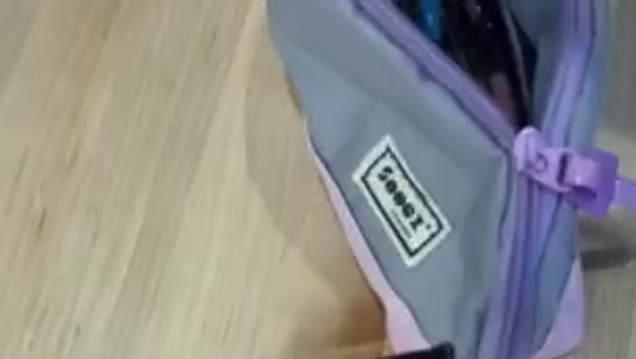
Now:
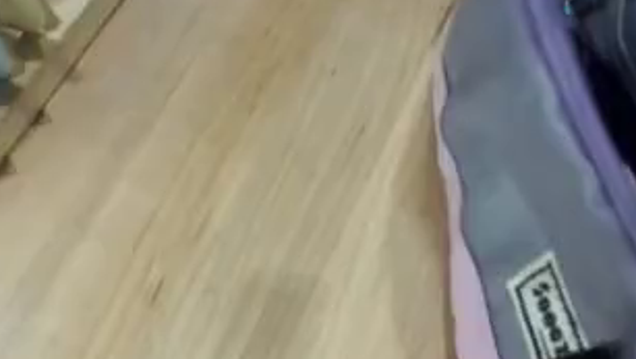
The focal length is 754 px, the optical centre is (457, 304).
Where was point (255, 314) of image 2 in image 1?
[137, 224]
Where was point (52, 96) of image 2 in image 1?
out of view
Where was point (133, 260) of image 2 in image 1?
[15, 196]
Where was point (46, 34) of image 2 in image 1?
out of view
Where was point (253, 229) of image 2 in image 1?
[123, 146]
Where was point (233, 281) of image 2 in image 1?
[111, 198]
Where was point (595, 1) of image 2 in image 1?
out of view
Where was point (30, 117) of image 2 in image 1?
out of view
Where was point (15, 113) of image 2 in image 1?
out of view
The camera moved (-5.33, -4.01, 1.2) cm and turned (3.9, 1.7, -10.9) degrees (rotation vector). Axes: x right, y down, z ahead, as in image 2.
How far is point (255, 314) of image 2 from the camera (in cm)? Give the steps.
Match in image 1: (137, 224)
Lens distortion: small
With the camera's turn undone = (137, 224) rotated by (-3.9, -1.7, 10.9) degrees = (129, 213)
Parallax in x = 129 - 255 = -126 px
Pixels from centre = 129 - 457 = -328 px
Depth = (focal length · move right - pixels from centre · move ahead) / parallax = (754 · (-5.33) - (-328) · 1.2) / (-126) = (-4018.82 - (-393.6)) / (-126) = -3625.22 / (-126) = 28.8 cm
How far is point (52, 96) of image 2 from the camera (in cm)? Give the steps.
Match in image 1: out of view, so can't triangulate
Depth by eye ≈ 31.5 cm
